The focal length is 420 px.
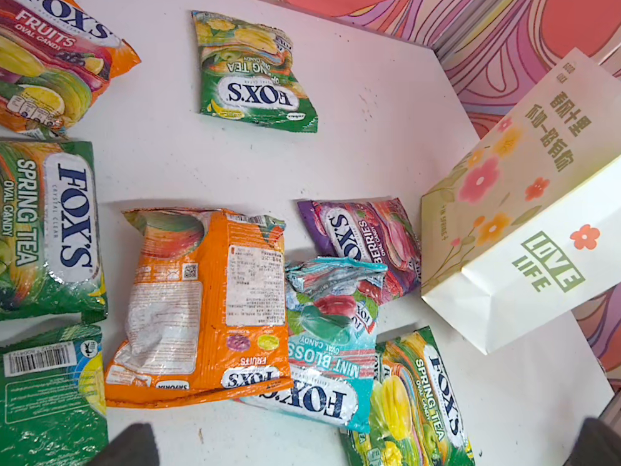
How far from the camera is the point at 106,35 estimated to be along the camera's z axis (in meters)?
0.402

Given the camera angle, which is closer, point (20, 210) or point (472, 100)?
point (20, 210)

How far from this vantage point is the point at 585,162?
0.327 m

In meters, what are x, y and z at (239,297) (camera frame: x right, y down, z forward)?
(-0.054, 0.046, 0.342)

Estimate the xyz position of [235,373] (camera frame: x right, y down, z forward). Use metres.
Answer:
(-0.053, 0.097, 0.327)

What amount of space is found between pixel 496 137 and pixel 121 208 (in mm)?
410

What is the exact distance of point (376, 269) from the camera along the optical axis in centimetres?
43.3

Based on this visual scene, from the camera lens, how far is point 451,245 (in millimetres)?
455

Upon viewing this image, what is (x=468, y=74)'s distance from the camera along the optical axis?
890 mm

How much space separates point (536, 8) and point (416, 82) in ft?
0.910

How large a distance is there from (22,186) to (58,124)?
0.067 meters

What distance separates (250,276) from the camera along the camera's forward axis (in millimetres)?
351

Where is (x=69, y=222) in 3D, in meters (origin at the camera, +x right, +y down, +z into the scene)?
(-0.169, -0.008, 0.322)

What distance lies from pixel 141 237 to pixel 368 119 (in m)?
0.381

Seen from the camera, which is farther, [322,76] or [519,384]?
[322,76]

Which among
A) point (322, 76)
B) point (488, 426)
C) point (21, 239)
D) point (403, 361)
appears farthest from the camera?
point (322, 76)

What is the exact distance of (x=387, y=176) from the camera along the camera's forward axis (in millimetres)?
593

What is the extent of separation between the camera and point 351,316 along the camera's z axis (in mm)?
386

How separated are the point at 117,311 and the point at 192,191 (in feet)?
0.418

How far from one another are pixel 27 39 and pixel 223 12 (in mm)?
253

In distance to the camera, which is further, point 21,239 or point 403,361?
point 403,361

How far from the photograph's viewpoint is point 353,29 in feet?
2.370

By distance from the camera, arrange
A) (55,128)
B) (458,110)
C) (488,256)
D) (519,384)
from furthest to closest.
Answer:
(458,110), (519,384), (488,256), (55,128)
